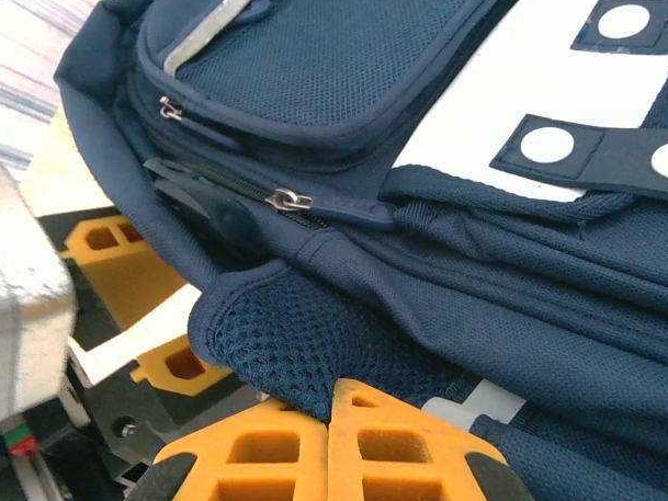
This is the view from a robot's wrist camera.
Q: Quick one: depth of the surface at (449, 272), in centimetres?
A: 12.4
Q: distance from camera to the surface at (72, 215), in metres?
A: 0.158
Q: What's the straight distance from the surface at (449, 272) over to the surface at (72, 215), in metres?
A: 0.135
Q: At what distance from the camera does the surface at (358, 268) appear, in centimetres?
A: 12.5
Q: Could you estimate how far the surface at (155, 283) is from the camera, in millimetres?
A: 176
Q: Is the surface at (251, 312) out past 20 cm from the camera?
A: No
